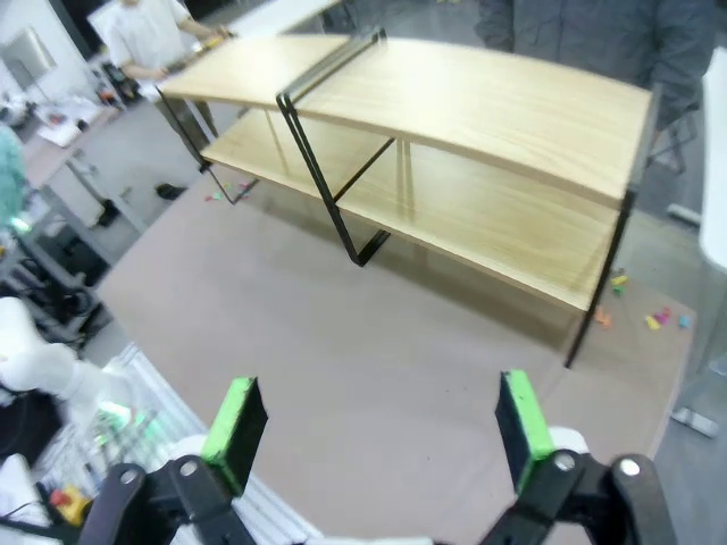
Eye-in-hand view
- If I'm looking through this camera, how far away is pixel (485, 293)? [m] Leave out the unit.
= 0.654
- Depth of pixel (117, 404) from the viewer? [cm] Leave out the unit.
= 81.6
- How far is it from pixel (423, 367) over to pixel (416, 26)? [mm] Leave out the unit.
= 3136
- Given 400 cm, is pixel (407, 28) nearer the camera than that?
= Yes
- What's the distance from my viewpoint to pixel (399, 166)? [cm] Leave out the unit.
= 63.8
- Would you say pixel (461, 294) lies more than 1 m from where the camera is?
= No
